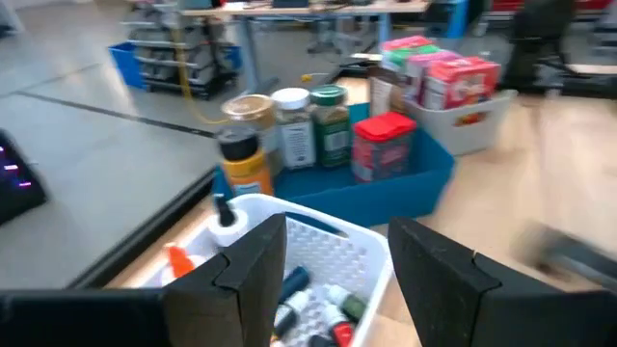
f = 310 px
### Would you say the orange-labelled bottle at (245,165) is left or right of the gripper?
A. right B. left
B

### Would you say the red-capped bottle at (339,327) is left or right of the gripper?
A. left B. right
B

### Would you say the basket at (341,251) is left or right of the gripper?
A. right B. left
A

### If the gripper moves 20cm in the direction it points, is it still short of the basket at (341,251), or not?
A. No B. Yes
A

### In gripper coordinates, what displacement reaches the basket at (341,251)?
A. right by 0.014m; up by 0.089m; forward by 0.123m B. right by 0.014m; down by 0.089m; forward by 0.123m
B

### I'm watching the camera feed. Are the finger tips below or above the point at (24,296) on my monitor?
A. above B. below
A

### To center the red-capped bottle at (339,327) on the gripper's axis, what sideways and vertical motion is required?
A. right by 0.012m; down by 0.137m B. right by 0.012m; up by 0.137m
A

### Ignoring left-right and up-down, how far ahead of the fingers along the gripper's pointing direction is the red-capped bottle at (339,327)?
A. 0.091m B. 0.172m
A

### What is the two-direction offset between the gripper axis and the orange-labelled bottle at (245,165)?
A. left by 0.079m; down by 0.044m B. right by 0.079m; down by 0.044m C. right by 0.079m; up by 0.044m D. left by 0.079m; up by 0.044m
A

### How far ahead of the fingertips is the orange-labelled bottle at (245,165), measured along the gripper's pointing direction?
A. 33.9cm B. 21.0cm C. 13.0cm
B

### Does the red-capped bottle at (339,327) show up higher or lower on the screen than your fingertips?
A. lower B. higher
A

